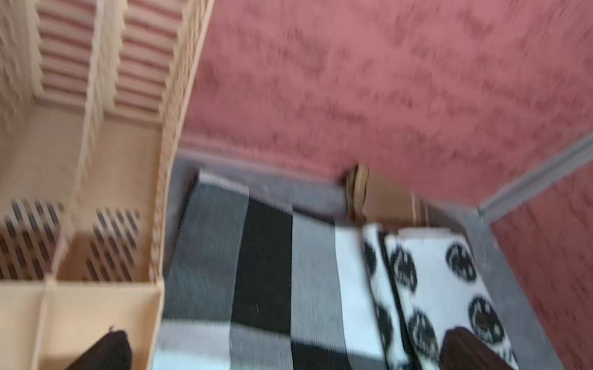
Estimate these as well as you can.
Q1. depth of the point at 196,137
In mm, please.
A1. 509

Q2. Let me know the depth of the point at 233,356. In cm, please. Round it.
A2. 35

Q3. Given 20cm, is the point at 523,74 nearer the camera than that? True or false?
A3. false

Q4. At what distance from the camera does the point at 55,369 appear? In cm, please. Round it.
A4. 29

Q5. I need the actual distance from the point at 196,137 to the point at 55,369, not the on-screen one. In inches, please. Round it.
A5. 12

